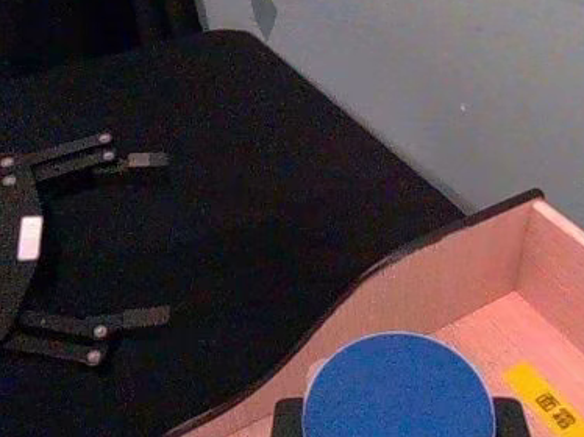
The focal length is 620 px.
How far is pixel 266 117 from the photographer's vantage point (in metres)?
0.595

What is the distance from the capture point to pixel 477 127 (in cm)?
41.7

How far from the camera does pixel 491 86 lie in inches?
15.22

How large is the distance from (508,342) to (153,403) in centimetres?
20.5

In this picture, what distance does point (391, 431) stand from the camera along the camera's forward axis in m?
0.142

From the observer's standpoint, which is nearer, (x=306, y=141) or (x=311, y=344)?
(x=311, y=344)

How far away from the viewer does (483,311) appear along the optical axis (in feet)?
0.898

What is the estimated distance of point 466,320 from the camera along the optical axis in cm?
27.0

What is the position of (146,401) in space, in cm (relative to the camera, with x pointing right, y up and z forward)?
(-8.2, -10.5, 36.0)

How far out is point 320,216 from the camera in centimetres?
47.5

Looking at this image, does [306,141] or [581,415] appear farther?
[306,141]

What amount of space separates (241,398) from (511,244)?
129 mm

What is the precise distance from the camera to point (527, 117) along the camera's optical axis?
1.200 ft

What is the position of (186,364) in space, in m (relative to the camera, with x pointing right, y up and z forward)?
(-0.062, -0.088, 0.378)

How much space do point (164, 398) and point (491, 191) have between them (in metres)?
0.256

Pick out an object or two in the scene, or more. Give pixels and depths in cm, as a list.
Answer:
- blue lid (400, 423): 14.3 cm

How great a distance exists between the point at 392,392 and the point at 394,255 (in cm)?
9.0
